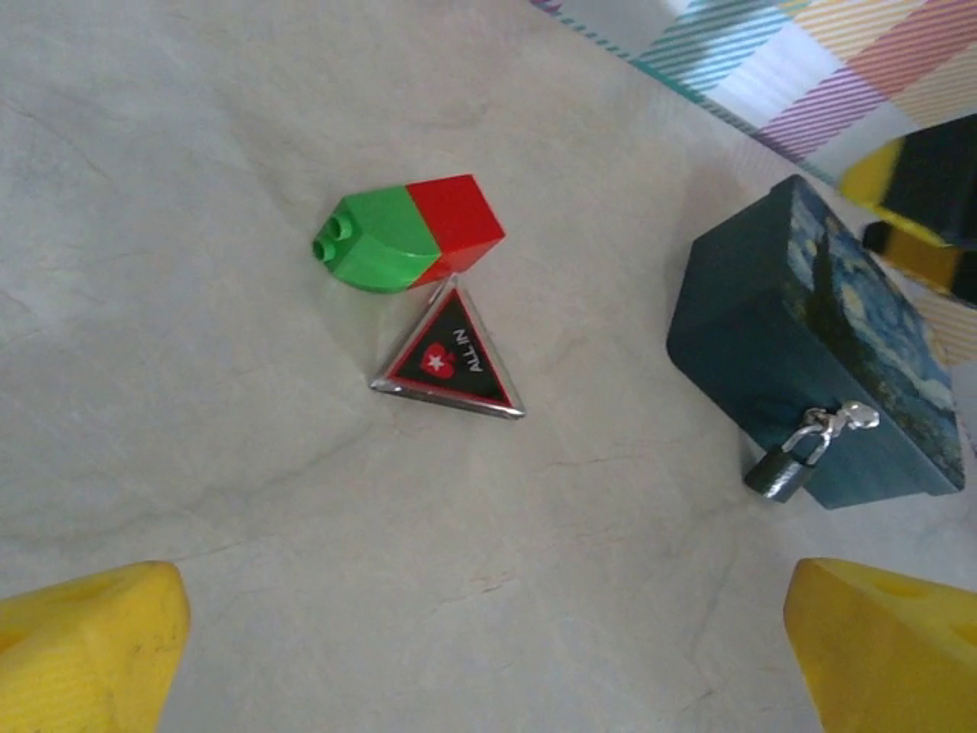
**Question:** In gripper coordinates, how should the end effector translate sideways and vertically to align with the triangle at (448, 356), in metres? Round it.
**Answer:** 0.01 metres to the left, then 0.03 metres down.

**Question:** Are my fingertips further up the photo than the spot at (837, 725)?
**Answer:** Yes.

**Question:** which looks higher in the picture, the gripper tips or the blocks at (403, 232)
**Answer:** The blocks at (403, 232).

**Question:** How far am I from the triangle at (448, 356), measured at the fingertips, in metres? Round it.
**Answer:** 0.16 metres.

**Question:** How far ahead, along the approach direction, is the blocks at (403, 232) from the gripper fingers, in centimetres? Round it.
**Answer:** 16 centimetres.

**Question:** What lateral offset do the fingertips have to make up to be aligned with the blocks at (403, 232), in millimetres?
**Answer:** 29 millimetres to the left.

